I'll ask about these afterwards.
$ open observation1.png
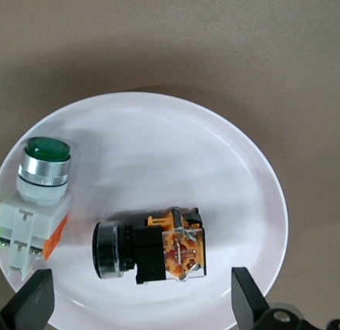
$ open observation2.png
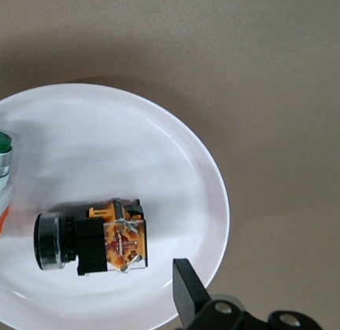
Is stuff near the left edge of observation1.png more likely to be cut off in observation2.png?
yes
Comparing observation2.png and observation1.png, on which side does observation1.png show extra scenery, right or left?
left
